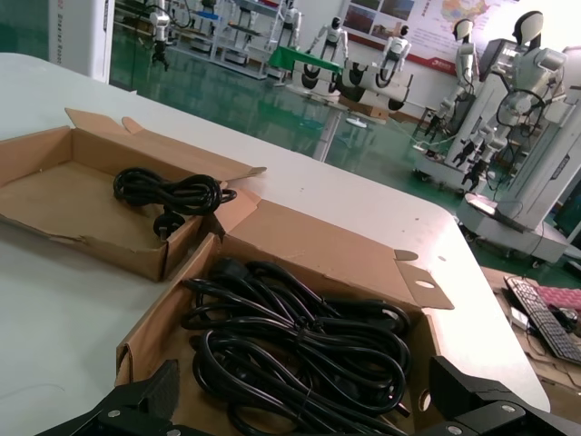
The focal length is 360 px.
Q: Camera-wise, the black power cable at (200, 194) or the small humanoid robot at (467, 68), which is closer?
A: black power cable
